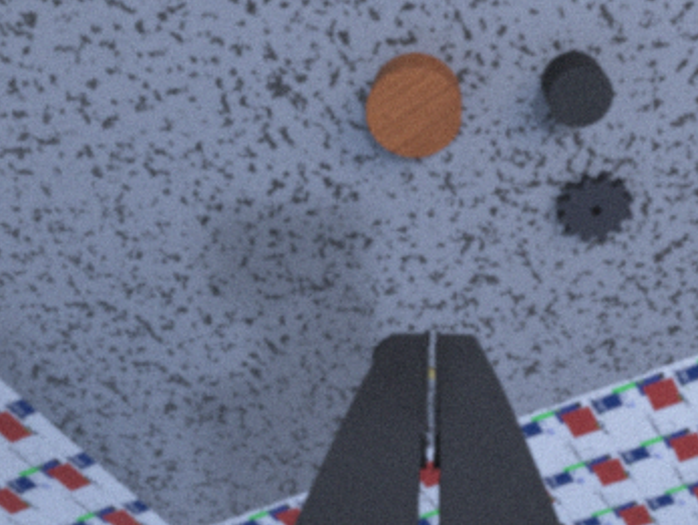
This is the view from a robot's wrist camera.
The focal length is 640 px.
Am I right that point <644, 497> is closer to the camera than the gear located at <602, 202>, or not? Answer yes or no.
No
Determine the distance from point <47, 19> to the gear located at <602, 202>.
Roughly 29.0 cm
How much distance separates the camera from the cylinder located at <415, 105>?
Roughly 29.2 cm
